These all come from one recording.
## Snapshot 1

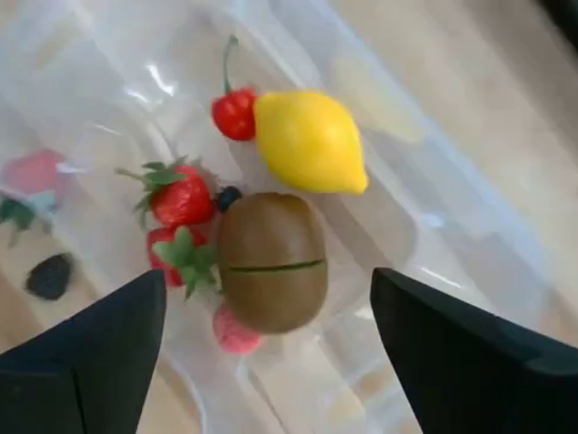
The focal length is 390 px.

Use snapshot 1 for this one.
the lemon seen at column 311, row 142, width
Around 4.7 cm across.
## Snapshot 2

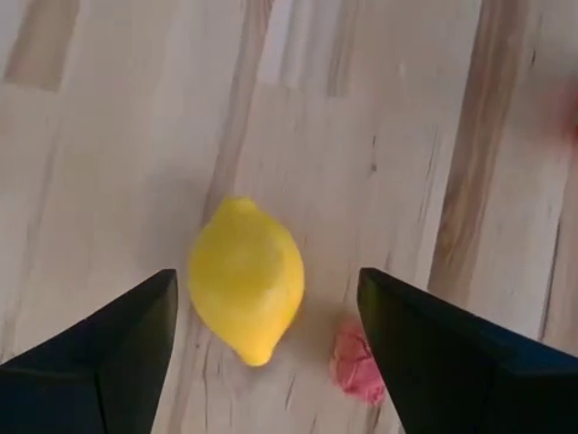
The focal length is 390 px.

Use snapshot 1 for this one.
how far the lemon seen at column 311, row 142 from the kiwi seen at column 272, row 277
That's roughly 6.0 cm.
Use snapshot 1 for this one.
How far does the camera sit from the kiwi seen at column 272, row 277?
The camera is 16.5 cm from the kiwi seen at column 272, row 277.
